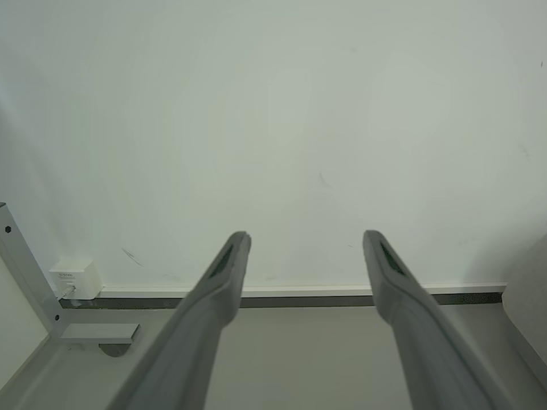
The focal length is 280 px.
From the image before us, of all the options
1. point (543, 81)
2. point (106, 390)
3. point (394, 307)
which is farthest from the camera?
point (106, 390)

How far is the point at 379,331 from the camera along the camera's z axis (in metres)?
0.671

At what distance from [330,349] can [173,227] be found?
1.552 ft

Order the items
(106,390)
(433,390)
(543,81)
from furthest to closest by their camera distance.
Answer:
(106,390), (543,81), (433,390)

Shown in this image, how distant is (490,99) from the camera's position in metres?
0.502

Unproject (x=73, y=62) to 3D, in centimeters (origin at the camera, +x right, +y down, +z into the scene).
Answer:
(-36.9, -26.3, 54.0)

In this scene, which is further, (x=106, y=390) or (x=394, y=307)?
(x=106, y=390)

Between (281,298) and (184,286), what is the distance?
261 mm

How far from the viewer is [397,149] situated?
0.559 metres

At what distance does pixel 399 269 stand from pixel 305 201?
0.543 metres

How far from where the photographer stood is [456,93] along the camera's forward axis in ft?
1.653

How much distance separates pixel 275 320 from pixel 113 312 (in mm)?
443

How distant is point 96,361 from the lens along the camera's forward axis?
64.8cm

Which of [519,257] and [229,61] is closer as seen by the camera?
[229,61]

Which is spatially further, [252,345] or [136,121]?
[252,345]

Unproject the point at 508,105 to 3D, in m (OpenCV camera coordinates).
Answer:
(0.462, -0.199, 0.502)

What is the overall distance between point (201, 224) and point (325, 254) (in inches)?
12.10

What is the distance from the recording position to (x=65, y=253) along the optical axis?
0.730 meters

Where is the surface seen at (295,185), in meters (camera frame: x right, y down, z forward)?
(0.049, -0.044, 0.610)

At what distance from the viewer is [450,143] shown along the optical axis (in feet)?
1.783

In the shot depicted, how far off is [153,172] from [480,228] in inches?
30.14

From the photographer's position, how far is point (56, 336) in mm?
623

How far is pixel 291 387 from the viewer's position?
566 millimetres
